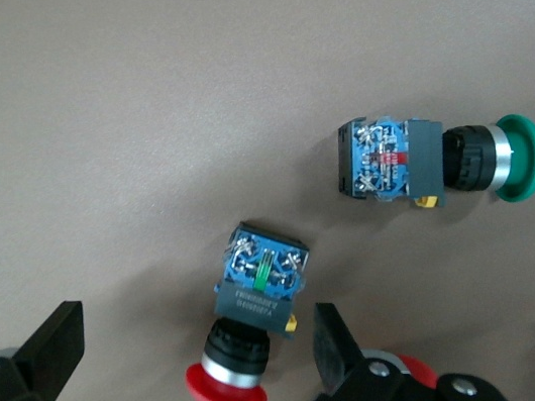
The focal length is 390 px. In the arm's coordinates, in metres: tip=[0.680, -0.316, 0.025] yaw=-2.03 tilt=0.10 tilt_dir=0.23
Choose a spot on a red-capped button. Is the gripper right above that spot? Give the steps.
Red-capped button: at (251, 319)
Going straight down, the gripper lands at: (208, 284)
Error right in the image: about 0.022 m
Error up in the image: about -0.006 m
Image right, in the arm's axes = (cos(yaw), sin(yaw)) = (cos(-2.03), sin(-2.03)) = (-0.443, -0.896)
Image up, in the arm's axes = (-sin(yaw), cos(yaw)) = (0.896, -0.443)
Move = error right * image right + error up * image up = 0.022 * (-0.443, -0.896) + (-0.006) * (0.896, -0.443) = (-0.015, -0.017) m
Goal = tip + move = (0.680, -0.316) + (-0.015, -0.017) = (0.665, -0.333) m
Length of the move = sqrt((-0.015)^2 + (-0.017)^2) = 0.023 m
Lined up (within 0.02 m)? 0.023 >= 0.02, so no
